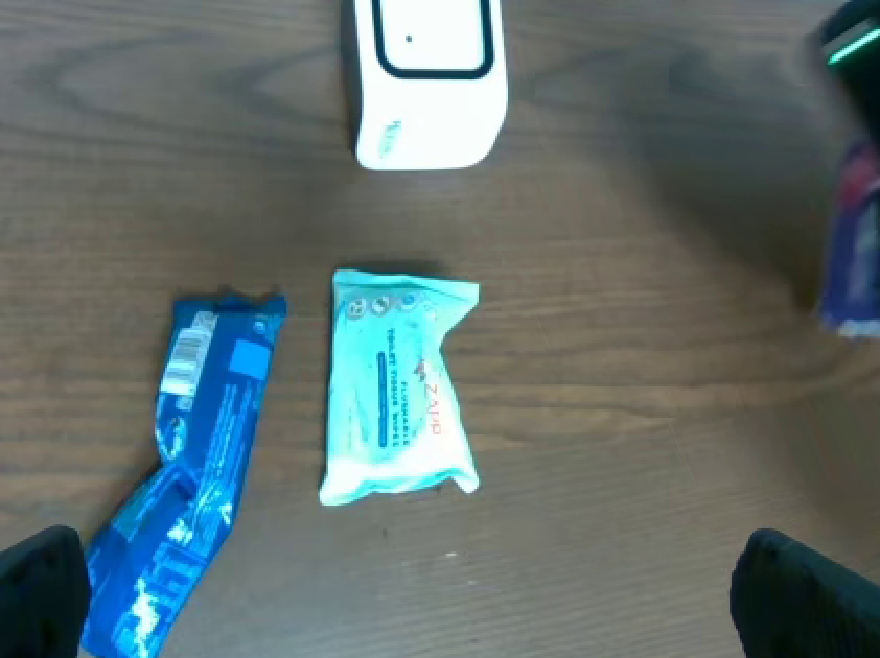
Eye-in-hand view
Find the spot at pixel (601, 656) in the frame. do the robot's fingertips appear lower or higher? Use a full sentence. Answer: The robot's fingertips are higher in the frame.
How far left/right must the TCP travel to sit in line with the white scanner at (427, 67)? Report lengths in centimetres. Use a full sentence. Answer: The TCP must translate sideways to align with the white scanner at (427, 67), by 1.1 cm right.
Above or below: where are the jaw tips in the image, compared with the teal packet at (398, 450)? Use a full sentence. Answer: In the image, the jaw tips are below the teal packet at (398, 450).
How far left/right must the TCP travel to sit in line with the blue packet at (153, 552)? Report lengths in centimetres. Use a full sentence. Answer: The TCP must translate sideways to align with the blue packet at (153, 552), by 11.4 cm left.
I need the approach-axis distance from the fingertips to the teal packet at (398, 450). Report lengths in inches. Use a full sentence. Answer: The approach depth from the fingertips to the teal packet at (398, 450) is about 8.2 in.
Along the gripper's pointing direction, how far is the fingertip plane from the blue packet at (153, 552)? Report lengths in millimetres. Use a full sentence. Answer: The forward offset of the blue packet at (153, 552) from the gripper's fingertips along the tool axis is 158 mm.
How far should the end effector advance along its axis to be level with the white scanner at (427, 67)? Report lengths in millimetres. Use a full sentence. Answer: The approach depth from the fingertips to the white scanner at (427, 67) is about 340 mm.
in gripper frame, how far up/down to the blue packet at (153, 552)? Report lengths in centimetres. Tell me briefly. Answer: It's 15.3 cm down in the gripper's frame.
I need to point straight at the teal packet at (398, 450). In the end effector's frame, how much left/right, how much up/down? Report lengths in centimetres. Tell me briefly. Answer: You'd move 0.4 cm left and 13.4 cm down.
